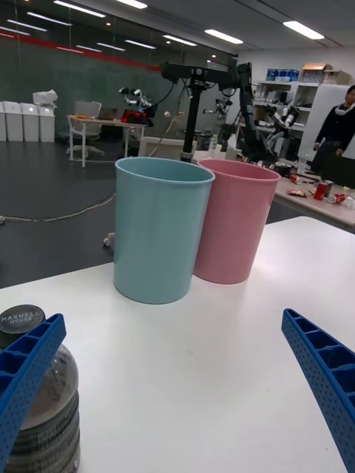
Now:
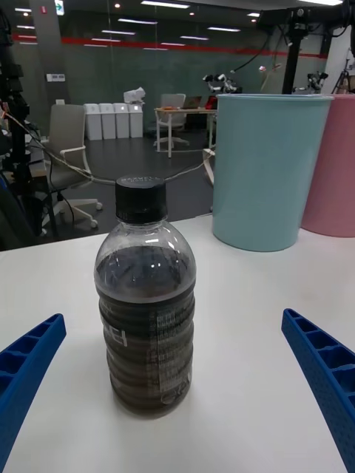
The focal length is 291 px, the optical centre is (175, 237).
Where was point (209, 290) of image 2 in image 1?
[105, 352]
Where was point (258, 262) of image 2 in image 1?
[153, 316]
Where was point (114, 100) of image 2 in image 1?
[21, 100]
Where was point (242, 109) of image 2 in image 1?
[136, 185]
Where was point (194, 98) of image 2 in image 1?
[110, 110]
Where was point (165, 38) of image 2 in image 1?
[80, 42]
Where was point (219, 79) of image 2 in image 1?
[135, 94]
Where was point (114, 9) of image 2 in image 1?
[22, 2]
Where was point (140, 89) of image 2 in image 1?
[52, 91]
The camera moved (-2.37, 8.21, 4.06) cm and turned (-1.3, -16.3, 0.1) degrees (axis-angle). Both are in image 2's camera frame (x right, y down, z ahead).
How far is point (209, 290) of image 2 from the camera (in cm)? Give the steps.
Match in image 1: (105, 352)
Lens distortion: small
Corrected for the turn = (105, 352) rotated by (1.3, 16.3, -0.1) degrees = (190, 342)
Parallax in y = 342 - 290 = 52 px
Pixels from centre = 342 - 237 = 105 px
Depth = (focal length * move down - pixels from centre * move ahead) / parallax = (291 * 8.21 - 105 * 4.06) / 52 = (2389.11 - 426.3) / 52 = 1962.81 / 52 = 37.7 cm
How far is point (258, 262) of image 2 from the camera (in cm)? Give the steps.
Match in image 1: (153, 316)
Lens distortion: small
Corrected for the turn = (153, 316) rotated by (1.3, 16.3, -0.1) degrees = (237, 310)
Parallax in y = 310 - 262 = 48 px
Pixels from centre = 310 - 237 = 73 px
Depth = (focal length * move down - pixels from centre * move ahead) / parallax = (291 * 8.21 - 73 * 4.06) / 48 = (2389.11 - 296.38) / 48 = 2092.73 / 48 = 43.6 cm
